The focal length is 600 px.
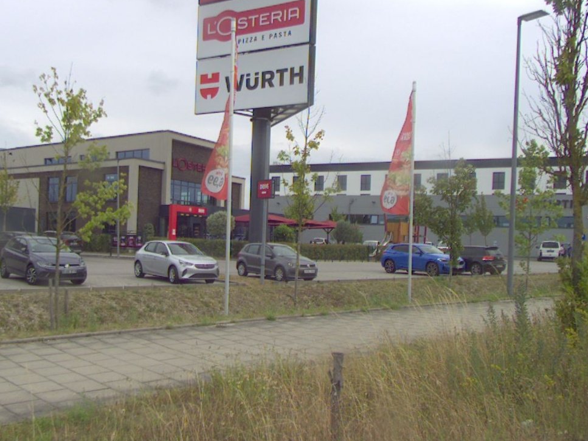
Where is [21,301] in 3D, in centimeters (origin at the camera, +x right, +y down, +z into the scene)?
(-692, 197, 1451)

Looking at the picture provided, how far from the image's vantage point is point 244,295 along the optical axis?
64.7ft

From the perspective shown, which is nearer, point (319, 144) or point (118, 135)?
point (319, 144)

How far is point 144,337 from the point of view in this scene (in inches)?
309

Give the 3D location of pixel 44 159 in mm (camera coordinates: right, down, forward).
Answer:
(-24002, -5724, 55725)

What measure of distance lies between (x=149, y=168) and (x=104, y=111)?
3459 centimetres

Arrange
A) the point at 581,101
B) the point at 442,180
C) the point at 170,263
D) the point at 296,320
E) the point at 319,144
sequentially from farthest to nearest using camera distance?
1. the point at 442,180
2. the point at 170,263
3. the point at 319,144
4. the point at 296,320
5. the point at 581,101

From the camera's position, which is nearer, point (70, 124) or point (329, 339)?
point (329, 339)

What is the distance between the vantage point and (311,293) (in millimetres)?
21596

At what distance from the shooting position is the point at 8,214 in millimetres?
38517

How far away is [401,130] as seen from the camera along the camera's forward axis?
68.9ft

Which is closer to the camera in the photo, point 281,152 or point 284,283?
point 281,152

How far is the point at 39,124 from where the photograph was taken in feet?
40.0

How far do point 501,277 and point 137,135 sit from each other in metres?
31.0

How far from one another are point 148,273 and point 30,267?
21.6ft

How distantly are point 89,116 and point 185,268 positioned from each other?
28.0ft

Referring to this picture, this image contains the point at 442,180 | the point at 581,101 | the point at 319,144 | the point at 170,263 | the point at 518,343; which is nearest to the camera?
the point at 518,343

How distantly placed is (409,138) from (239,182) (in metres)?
37.6

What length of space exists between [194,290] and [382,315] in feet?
28.9

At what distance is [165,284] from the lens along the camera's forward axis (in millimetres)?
18937

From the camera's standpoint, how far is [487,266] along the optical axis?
31.1 m

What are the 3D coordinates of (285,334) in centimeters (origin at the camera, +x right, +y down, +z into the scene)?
(-14, 160, 886)

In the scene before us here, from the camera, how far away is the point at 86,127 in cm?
1246
